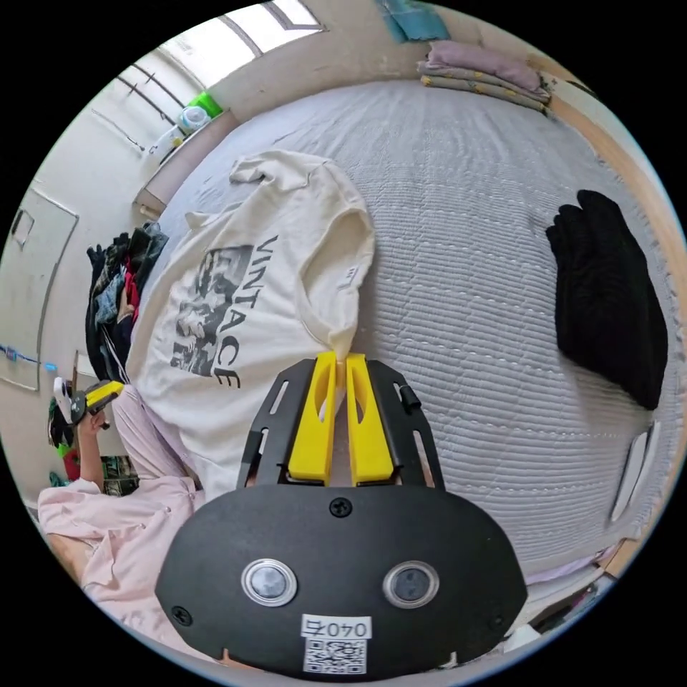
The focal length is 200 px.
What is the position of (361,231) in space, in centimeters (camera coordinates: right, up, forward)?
(2.2, 14.3, 21.9)

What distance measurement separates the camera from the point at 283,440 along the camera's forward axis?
0.218ft

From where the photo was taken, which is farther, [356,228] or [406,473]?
[356,228]

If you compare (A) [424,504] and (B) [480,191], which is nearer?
(A) [424,504]

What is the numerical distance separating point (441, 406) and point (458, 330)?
7.3 cm

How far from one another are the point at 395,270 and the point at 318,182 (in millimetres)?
233

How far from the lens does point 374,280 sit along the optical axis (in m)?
0.208

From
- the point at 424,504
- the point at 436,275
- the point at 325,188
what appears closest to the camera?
the point at 424,504

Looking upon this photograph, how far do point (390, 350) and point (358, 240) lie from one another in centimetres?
13.7

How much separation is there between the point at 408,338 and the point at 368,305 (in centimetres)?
5.3

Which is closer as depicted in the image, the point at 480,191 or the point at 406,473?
the point at 406,473

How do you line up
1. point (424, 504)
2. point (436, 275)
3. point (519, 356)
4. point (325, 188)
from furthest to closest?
point (325, 188)
point (436, 275)
point (519, 356)
point (424, 504)

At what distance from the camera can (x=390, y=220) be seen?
8.69 inches

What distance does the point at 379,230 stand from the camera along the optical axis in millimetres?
221

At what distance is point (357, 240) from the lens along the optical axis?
220mm

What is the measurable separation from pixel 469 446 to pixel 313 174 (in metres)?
0.458

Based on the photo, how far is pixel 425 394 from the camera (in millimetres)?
171

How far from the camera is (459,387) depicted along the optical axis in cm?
16.3

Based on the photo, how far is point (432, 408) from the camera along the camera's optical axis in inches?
6.58

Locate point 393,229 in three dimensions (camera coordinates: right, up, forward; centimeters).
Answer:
(6.1, 14.7, 21.6)

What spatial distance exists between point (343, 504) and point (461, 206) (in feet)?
1.042

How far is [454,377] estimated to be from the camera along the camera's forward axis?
0.167 meters

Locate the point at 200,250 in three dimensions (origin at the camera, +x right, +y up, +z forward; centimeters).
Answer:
(-30.5, 21.1, 33.1)
